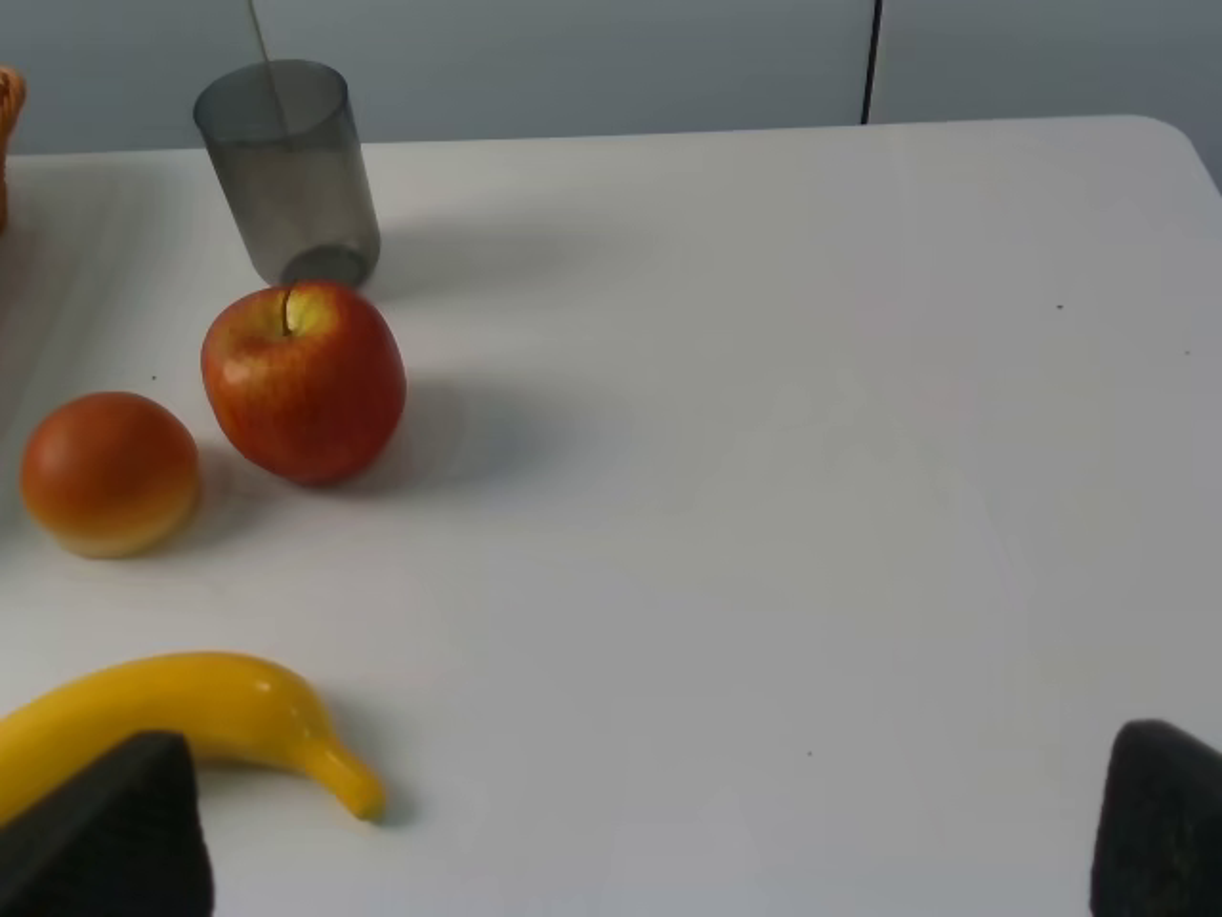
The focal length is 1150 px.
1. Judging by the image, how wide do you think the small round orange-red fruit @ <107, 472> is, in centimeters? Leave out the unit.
6.4
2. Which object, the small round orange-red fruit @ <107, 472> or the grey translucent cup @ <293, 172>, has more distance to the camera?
grey translucent cup
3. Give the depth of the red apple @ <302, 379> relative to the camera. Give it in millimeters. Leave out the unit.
439
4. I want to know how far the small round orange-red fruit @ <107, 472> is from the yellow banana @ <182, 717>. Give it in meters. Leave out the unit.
0.108
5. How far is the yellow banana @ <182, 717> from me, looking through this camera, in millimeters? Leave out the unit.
376
